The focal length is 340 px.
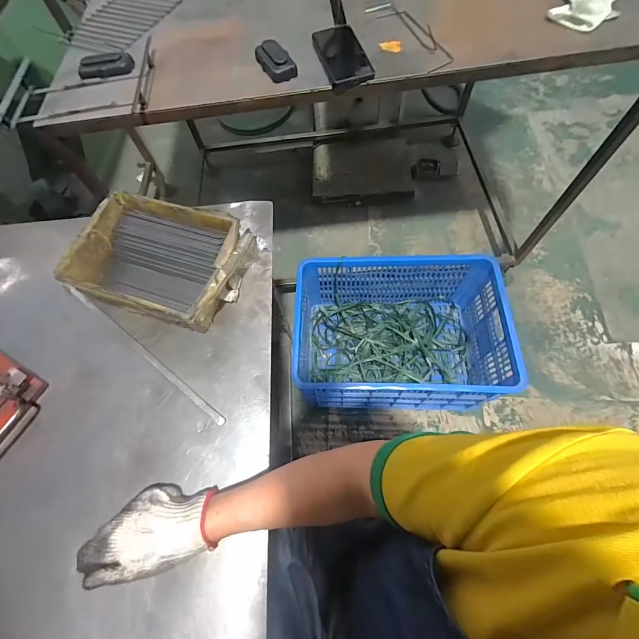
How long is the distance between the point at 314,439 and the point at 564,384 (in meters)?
0.824

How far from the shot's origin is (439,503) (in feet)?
0.773

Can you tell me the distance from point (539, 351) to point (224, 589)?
119.9 centimetres

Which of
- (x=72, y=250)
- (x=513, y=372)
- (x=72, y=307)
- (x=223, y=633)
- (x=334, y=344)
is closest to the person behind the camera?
(x=223, y=633)

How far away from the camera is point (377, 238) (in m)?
1.432

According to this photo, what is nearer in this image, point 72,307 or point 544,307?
point 72,307

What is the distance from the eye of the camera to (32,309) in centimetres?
55.6

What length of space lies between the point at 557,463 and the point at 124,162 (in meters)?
1.973

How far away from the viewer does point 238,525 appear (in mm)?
371

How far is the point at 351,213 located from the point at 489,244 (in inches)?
22.44

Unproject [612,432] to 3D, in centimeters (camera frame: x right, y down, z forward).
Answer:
(14.7, 5.6, 18.0)

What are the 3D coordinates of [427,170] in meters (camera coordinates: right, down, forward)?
(0.465, -0.654, 1.465)

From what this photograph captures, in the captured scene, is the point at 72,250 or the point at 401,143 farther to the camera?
the point at 401,143

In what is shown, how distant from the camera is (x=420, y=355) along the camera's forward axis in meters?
1.175

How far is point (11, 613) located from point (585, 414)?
4.560 ft

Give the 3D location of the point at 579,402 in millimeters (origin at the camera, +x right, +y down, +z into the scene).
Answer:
(813, 257, 1115)

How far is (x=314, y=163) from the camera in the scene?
5.056 ft

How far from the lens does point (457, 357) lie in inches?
46.84

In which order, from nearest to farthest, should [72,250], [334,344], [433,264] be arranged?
[72,250] < [433,264] < [334,344]

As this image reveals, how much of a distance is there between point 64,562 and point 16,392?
0.772ft

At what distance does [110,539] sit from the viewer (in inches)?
14.15

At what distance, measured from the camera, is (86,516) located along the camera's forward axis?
43.2 centimetres

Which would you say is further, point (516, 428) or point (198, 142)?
point (198, 142)
